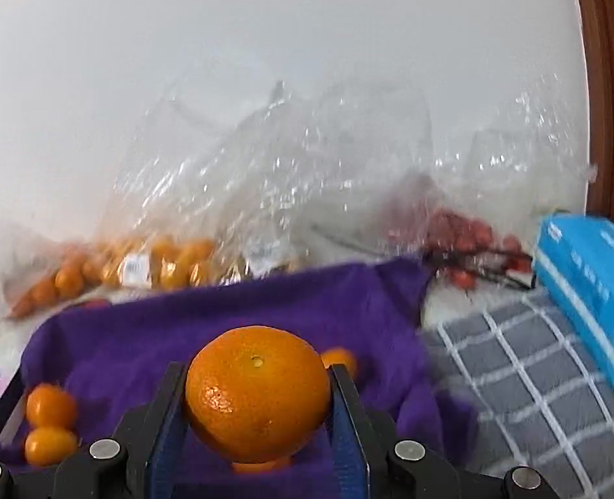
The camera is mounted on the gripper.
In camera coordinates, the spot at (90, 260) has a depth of 0.484m.
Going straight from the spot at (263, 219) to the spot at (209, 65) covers 0.211m.
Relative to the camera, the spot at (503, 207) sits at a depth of 0.407m.
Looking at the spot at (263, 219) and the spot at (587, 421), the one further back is the spot at (263, 219).
